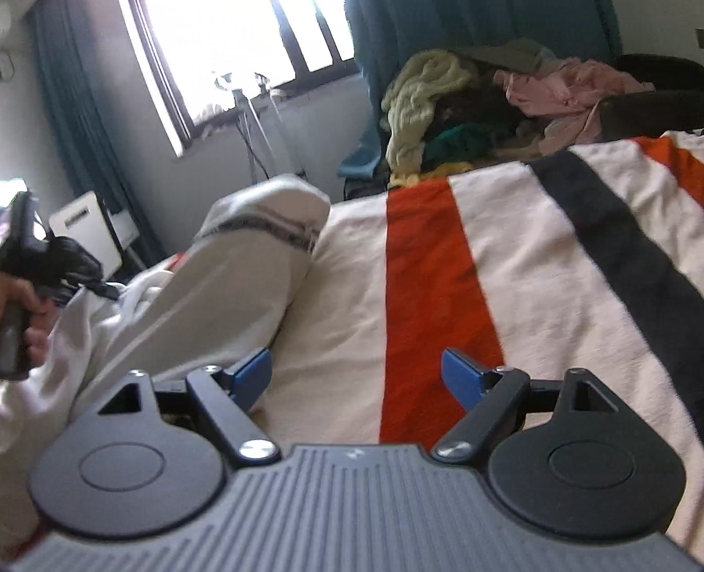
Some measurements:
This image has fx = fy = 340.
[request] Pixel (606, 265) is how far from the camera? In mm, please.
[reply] Roughly 241 mm
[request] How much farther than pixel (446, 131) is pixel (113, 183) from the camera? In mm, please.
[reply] Roughly 497 mm
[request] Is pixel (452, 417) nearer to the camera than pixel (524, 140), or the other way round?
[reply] Pixel (452, 417)
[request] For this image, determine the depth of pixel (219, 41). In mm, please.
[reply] Roughly 1285 mm
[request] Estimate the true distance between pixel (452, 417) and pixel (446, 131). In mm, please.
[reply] Roughly 957 mm
